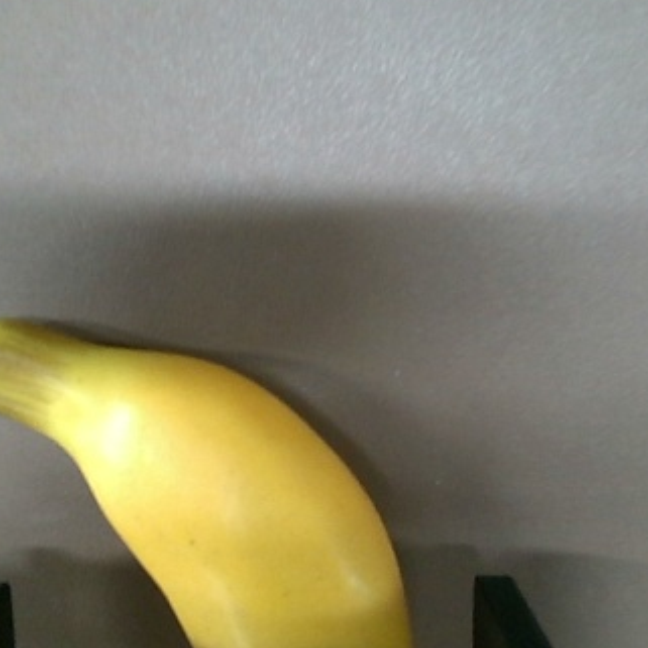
Sideways distance, fingertips to the banana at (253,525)?
Right: 3 mm.
Up-down offset from the TCP line to the banana, per the wrist camera?
Up: 29 mm.
